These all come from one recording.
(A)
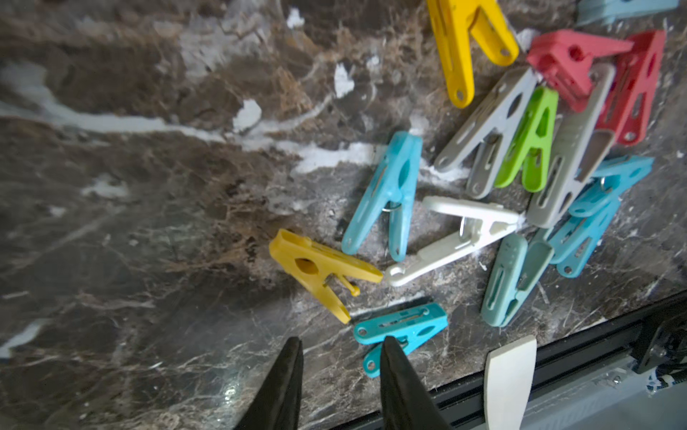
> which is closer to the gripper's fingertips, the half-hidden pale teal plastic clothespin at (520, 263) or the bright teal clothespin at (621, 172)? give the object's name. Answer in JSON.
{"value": "half-hidden pale teal plastic clothespin"}
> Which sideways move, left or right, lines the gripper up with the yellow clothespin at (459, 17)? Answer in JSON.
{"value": "right"}
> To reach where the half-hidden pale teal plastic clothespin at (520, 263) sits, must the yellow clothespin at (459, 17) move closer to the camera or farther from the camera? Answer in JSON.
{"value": "farther"}
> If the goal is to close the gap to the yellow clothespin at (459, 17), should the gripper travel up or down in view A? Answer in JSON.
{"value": "up"}
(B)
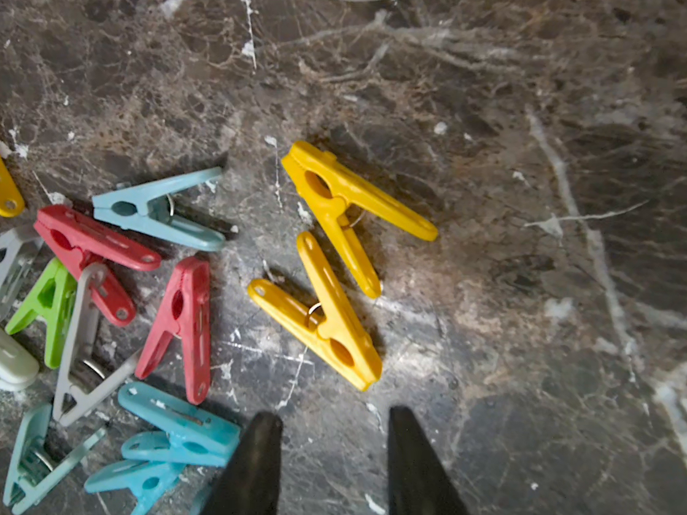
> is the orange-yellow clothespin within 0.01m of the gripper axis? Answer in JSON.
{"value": false}
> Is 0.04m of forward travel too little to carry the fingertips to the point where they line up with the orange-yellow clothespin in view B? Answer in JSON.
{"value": true}
